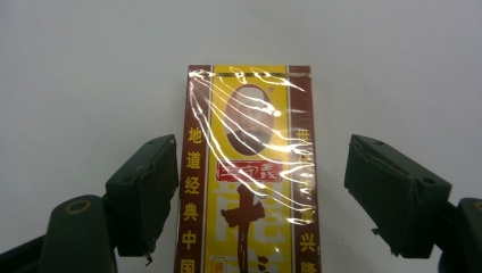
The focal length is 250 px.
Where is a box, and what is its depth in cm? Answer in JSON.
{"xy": [248, 230], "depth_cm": 9.8}
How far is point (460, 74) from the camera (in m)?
0.140
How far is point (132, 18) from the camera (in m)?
0.155
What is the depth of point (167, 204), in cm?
8.2
